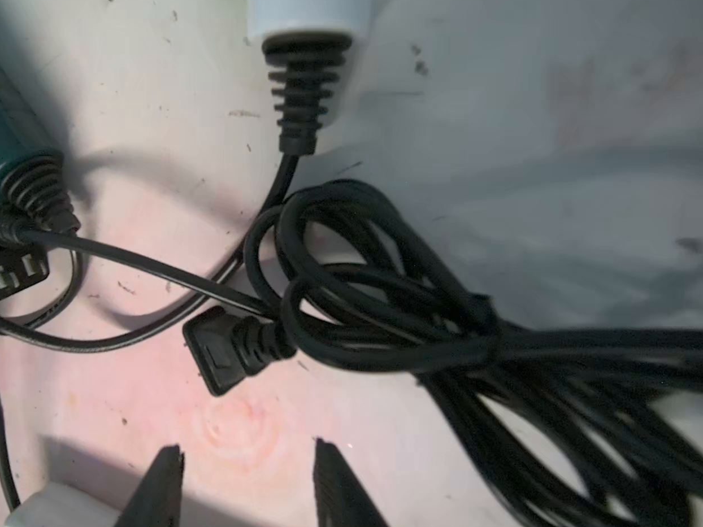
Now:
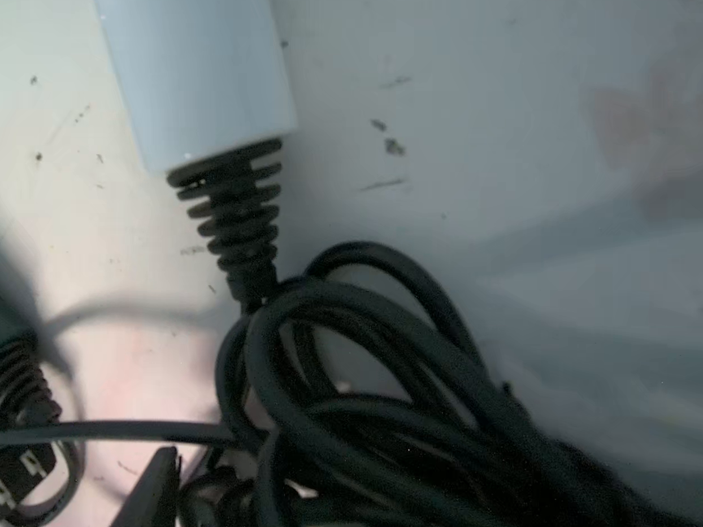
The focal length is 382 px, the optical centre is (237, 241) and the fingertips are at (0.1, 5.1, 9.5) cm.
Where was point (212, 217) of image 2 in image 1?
[284, 85]
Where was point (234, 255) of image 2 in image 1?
[293, 115]
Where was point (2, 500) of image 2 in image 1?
[3, 285]
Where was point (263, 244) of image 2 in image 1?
[313, 116]
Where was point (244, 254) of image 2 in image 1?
[301, 117]
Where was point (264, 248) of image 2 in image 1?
[313, 120]
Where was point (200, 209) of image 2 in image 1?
[278, 75]
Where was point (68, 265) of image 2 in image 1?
[114, 104]
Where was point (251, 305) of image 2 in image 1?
[291, 156]
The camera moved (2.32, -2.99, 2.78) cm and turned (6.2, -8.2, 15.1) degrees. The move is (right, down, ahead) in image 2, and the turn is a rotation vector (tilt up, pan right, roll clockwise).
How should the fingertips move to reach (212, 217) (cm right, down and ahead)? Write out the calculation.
In image 1: (284, 85)
Lens distortion: small, but non-square pixels can throw off triangulation
Depth ~ 8.0 cm
Right of the camera = (x - centre x) * depth / focal length = (212 - 237) * 8.0 / 382 = -0.5 cm
Down from the camera = (y - centre y) * depth / focal length = (217 - 241) * 8.0 / 382 = -0.5 cm
From the fingertips = (right, down, depth) - fingertips = (-0.5, -0.5, 8.0) - (0.1, 5.1, 9.5) = (-0.6, -5.6, -1.5) cm
Between the fingers? no
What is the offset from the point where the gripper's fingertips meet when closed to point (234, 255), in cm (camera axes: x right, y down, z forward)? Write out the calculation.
In image 1: (293, 115)
Lens distortion: small, but non-square pixels can throw off triangulation
Depth ~ 7.9 cm
Right of the camera = (x - centre x) * depth / focal length = (234 - 237) * 7.9 / 382 = -0.1 cm
Down from the camera = (y - centre y) * depth / focal length = (255 - 241) * 7.9 / 382 = 0.3 cm
From the fingertips = (right, down, depth) - fingertips = (-0.1, 0.3, 7.9) - (0.1, 5.1, 9.5) = (-0.2, -4.8, -1.6) cm
Between the fingers? no
